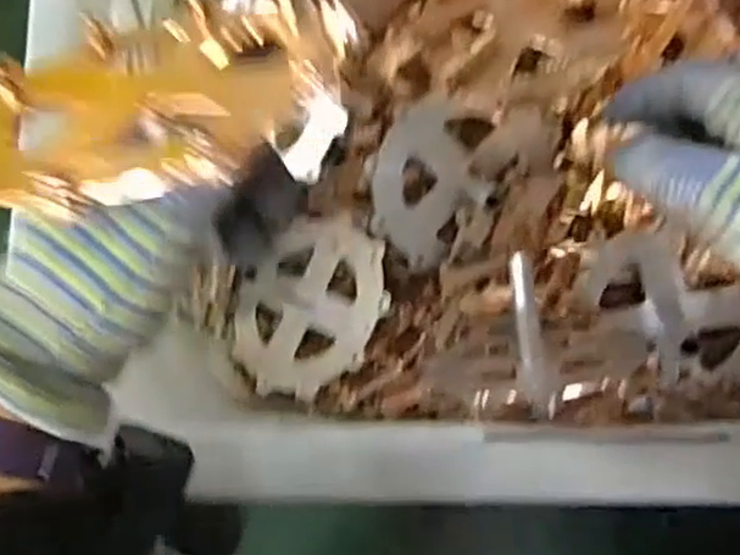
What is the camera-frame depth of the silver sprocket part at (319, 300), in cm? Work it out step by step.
Edges: (304, 218), (304, 406)
Physical size across the view ≈ 13.9 cm
Apparent size = 406 − 218 = 188 px
Focal length ≈ 840 px
Distance = focal length × physical size ÷ apparent size = 840 × 13.9 ÷ 188 = 62.1 cm
